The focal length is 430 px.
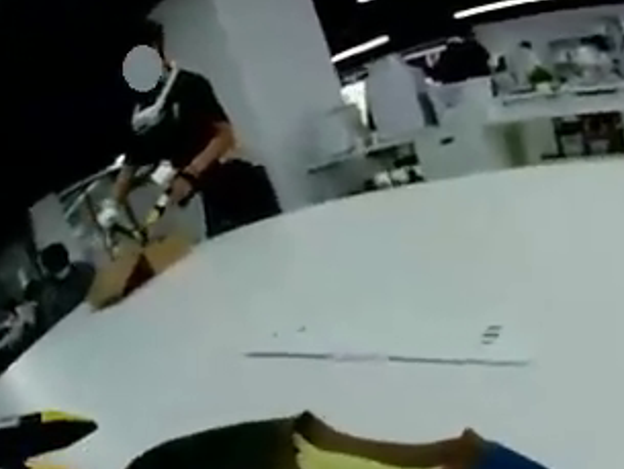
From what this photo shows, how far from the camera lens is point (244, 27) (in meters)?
2.682

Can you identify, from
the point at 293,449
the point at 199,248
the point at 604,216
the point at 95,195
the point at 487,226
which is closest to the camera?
the point at 293,449

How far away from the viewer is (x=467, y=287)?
15.48 inches

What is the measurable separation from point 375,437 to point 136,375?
1.394 feet

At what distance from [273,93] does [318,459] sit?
277.7 centimetres

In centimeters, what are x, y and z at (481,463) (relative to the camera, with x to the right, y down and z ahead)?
(7.9, 10.7, 17.3)

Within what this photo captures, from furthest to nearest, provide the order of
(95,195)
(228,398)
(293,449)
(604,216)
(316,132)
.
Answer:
1. (95,195)
2. (316,132)
3. (604,216)
4. (228,398)
5. (293,449)

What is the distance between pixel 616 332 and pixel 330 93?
3132 millimetres

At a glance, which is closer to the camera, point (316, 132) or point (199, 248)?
point (199, 248)

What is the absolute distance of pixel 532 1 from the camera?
5.036 meters

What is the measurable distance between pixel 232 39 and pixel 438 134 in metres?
1.463

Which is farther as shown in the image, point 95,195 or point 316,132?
point 95,195

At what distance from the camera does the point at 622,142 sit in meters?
3.592

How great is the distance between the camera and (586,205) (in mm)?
493

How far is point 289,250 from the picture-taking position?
2.662ft

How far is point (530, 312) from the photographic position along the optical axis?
311mm

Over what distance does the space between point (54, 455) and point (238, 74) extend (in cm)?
252.5

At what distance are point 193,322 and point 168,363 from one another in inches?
4.70

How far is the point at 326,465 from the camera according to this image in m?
0.225

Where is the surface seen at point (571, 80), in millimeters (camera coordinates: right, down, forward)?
(2965, -2150, 4519)

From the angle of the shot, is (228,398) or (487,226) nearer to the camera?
(228,398)

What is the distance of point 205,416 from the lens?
0.365m

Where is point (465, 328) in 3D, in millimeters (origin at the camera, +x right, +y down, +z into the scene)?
(122, 74, 325)
